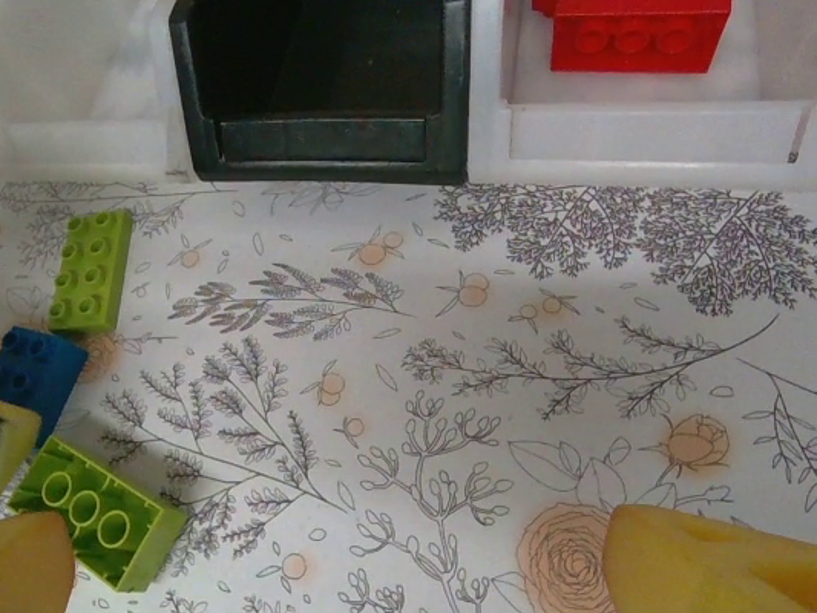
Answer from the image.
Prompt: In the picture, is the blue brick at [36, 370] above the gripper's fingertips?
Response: yes

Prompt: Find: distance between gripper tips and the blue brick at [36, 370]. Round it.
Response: 0.21 m

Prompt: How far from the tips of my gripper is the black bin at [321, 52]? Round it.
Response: 0.28 m

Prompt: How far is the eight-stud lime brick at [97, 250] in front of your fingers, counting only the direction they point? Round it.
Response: 0.21 m

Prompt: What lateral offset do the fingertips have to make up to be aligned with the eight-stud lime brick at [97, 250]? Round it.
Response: 0.11 m to the left

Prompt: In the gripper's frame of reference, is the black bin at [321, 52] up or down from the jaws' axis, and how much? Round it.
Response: 0.06 m up

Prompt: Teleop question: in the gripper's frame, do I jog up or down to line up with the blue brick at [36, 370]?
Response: down

